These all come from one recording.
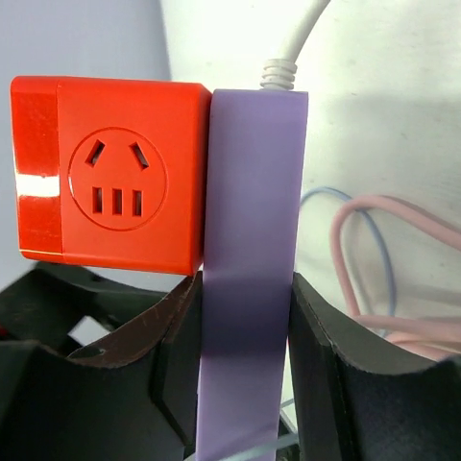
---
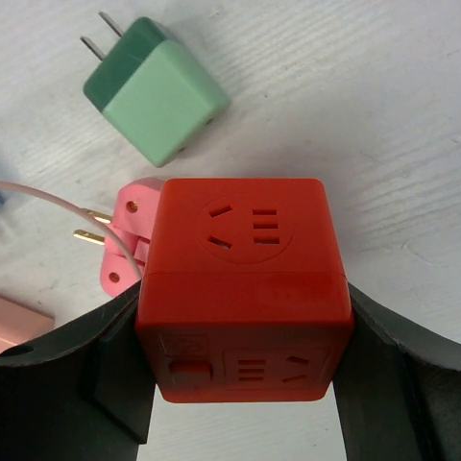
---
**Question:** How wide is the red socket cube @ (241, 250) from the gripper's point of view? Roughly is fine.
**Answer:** 6 cm

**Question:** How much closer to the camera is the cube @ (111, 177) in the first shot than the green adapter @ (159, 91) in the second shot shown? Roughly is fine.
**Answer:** 3 cm

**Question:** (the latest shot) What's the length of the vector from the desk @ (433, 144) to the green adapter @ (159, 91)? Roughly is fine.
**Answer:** 12 cm

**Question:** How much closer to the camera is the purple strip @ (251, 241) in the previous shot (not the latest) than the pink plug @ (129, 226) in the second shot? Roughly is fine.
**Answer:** 5 cm

